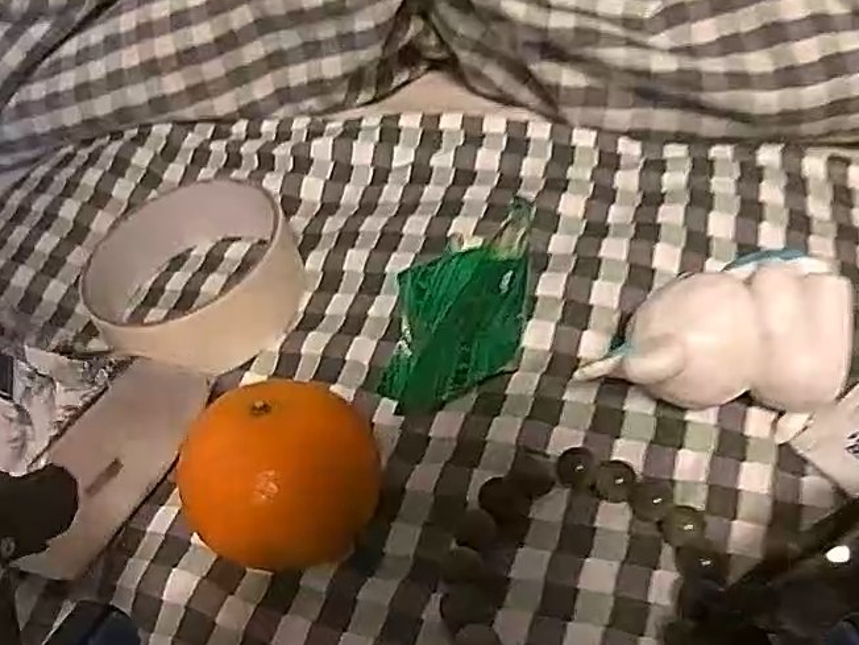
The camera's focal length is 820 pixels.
Question: Tell me if the orange located at (x=282, y=464) is wider than 10 centimetres. Yes or no?
Answer: no

Question: At what distance from the camera does the orange located at (x=282, y=464) appear? A rough figure will do. Spell it out.
Answer: twenty centimetres

